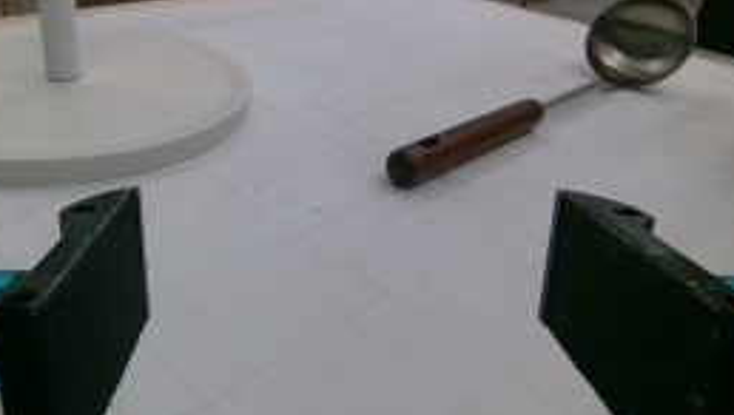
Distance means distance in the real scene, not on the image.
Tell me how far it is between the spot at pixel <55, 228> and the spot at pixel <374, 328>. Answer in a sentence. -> As the crow flies, the spot at pixel <55, 228> to the spot at pixel <374, 328> is 13.0 cm.
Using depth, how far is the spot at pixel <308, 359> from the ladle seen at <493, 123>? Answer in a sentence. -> As the crow flies, the spot at pixel <308, 359> to the ladle seen at <493, 123> is 19.2 cm.
